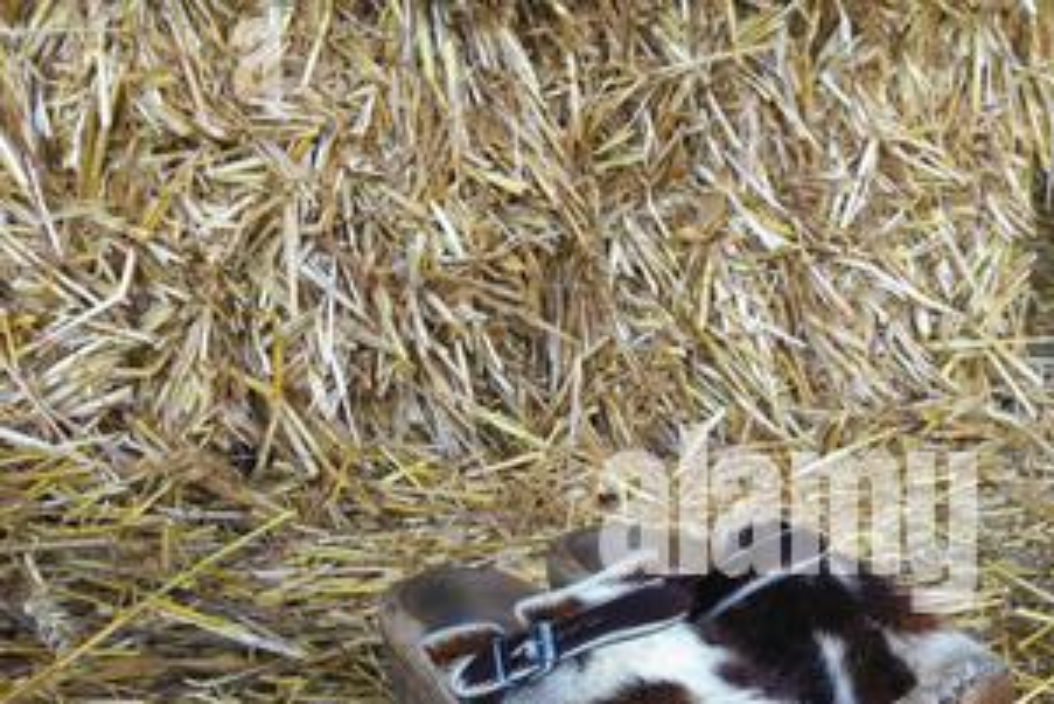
How far does the leather strap @ (569,639) lie from the point of view of this shot (cm)? Roughly is fine. Spell it out.
one hundred ten centimetres
